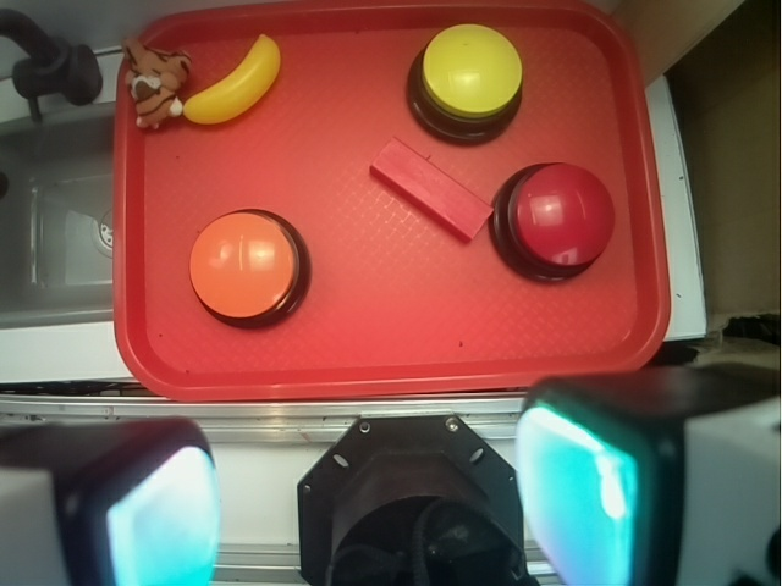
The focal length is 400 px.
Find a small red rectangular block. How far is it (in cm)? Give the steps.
Location: (431, 188)
Opposite edges: (378, 152), (482, 226)
Span in pixels = √((482 - 378)² + (226 - 152)²) = 128 px
Actual span ≈ 9.2 cm
Distance = focal length · actual span / span in pixels = 400 · 9.2 / 128 = 28.7 cm
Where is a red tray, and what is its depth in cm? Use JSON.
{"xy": [367, 342], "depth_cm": 29.8}
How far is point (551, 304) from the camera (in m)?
0.298
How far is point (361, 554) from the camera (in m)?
0.219
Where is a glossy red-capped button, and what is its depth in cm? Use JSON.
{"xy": [562, 216], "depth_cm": 27.0}
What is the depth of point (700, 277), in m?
0.302
